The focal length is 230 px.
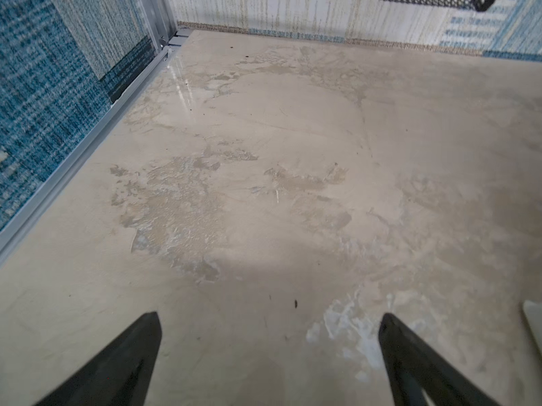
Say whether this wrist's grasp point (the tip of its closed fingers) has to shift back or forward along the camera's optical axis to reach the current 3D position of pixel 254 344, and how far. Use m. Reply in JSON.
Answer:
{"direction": "forward", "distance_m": 0.043}

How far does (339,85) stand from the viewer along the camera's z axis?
0.274m

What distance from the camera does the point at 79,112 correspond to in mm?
287

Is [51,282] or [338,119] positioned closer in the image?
[51,282]

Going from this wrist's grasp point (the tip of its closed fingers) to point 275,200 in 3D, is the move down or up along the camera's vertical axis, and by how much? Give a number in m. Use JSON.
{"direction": "up", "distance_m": 0.050}

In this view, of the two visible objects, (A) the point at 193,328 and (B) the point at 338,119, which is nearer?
(A) the point at 193,328

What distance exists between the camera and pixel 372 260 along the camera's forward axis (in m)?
0.165

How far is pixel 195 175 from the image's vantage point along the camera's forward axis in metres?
0.203

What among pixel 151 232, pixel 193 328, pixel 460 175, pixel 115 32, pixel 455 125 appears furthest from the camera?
pixel 115 32

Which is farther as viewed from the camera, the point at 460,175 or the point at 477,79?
the point at 477,79

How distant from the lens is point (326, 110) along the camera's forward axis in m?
0.250

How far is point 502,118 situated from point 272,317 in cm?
30.4

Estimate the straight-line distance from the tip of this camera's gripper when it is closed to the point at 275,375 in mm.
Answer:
56

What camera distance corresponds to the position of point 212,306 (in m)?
0.149

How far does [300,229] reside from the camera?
6.97 inches

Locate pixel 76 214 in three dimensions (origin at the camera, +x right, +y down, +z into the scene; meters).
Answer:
(-0.160, 0.009, 0.183)

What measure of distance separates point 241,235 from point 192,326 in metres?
0.063

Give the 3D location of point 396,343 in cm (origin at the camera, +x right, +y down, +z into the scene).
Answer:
(4.7, 4.9, 8.8)

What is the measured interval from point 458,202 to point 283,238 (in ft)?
0.489

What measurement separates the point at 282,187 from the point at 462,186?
155mm

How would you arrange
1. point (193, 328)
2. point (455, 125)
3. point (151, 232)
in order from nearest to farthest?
point (193, 328) → point (151, 232) → point (455, 125)

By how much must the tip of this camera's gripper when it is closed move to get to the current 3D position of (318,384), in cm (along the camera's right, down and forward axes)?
(2.9, 4.6, 3.4)

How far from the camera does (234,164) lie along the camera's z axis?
0.210 m

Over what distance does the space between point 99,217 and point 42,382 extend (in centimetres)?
10.1

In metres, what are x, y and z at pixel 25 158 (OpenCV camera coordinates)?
(-0.265, -0.045, 0.238)

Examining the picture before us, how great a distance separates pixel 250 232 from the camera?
0.578ft

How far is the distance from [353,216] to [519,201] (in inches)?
5.47
